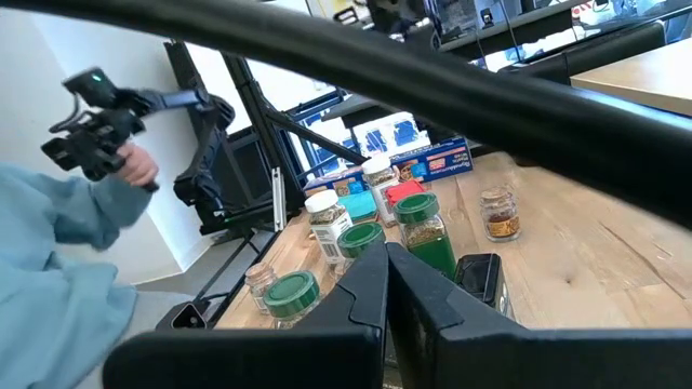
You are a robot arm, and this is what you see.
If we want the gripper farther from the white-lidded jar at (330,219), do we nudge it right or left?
right
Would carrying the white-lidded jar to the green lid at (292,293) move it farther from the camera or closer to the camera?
closer
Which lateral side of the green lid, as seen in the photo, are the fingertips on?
right
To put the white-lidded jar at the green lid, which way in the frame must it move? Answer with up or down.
down
